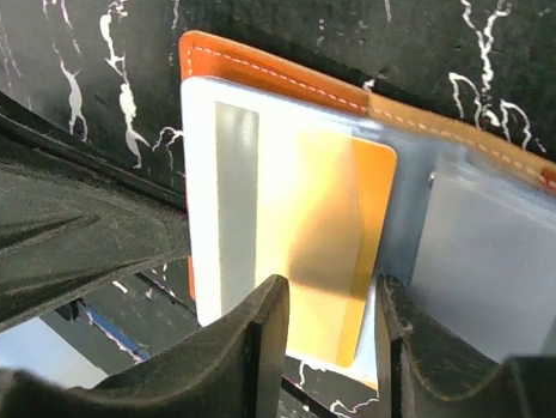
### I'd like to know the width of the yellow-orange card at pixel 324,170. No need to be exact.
~0.04 m.

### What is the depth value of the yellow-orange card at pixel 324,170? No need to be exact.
~0.13 m.

